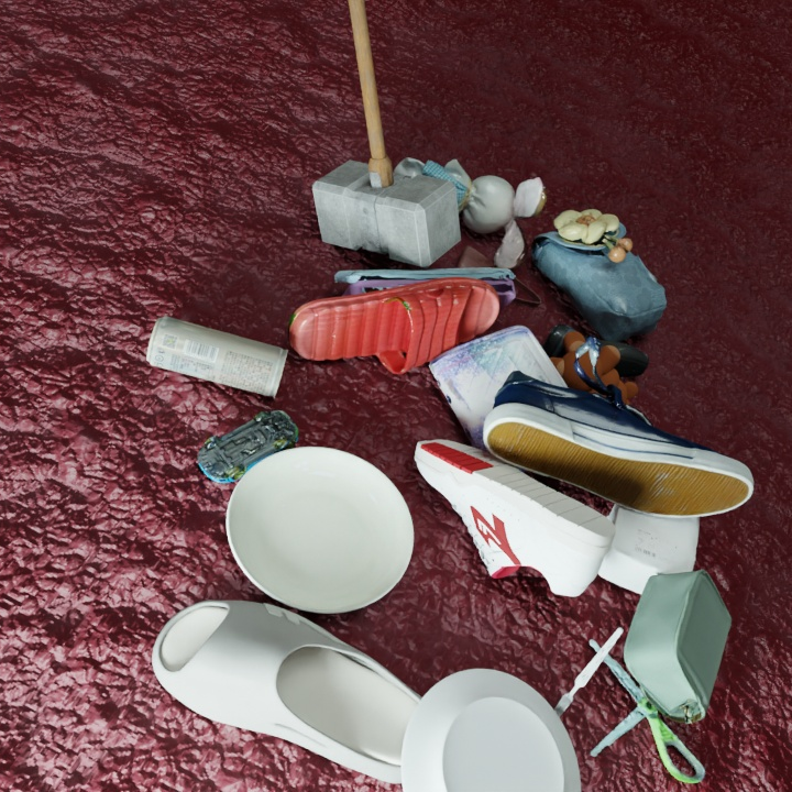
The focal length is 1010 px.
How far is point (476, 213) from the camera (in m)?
1.28
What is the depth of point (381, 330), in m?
1.11
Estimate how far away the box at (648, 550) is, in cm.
111.7
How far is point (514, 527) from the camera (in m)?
1.00
